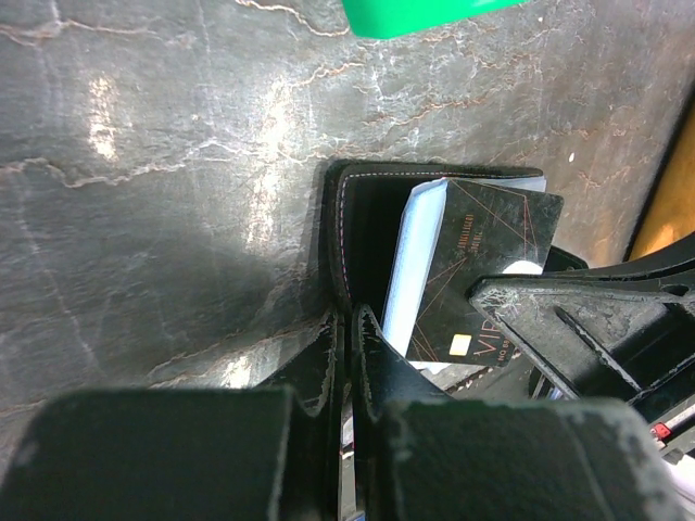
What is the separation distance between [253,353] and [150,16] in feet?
0.300

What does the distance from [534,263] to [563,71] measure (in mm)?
101

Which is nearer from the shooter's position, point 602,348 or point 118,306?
point 118,306

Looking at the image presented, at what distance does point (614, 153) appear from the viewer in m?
0.332

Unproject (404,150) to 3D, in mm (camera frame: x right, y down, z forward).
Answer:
(17, -38, 146)

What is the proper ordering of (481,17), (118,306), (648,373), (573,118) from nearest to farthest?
(118,306)
(481,17)
(648,373)
(573,118)

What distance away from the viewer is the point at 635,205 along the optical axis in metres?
0.471

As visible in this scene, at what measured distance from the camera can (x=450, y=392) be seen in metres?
0.267

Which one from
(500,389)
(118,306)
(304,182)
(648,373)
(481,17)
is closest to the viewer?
(118,306)

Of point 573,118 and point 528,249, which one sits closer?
point 528,249

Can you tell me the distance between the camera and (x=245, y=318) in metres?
0.124

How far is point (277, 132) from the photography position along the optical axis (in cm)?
10.8

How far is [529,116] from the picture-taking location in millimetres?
204

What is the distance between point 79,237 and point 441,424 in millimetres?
82

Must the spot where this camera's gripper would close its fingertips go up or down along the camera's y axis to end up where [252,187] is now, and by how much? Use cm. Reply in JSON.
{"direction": "up", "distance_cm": 3.9}

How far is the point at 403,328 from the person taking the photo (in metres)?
0.177

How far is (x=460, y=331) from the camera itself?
198mm

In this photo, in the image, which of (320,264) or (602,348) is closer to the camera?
(320,264)

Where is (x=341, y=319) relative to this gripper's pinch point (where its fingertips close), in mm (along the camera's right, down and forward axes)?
(-2, -2, -17)

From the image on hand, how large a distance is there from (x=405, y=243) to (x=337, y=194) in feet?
0.123

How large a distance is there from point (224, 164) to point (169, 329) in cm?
4.4

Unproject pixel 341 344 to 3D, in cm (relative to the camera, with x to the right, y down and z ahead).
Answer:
(-0.3, 2.2, 11.3)

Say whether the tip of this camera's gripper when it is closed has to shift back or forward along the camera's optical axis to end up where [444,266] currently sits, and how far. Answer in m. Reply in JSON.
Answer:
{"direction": "forward", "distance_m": 0.032}

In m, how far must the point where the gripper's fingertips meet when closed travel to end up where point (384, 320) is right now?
0.022

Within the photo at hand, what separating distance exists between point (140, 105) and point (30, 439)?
7.0cm

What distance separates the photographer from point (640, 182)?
444 millimetres

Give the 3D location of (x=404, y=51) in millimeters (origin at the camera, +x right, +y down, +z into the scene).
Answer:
(15, -64, 128)
